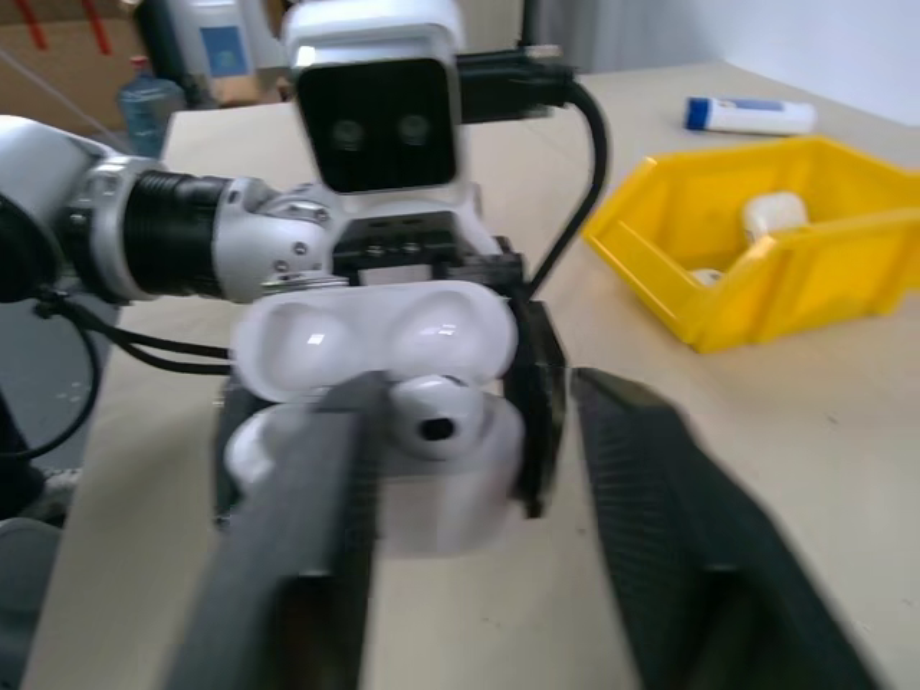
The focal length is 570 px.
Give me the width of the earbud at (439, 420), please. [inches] 0.6 in
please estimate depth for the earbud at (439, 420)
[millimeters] 102 mm
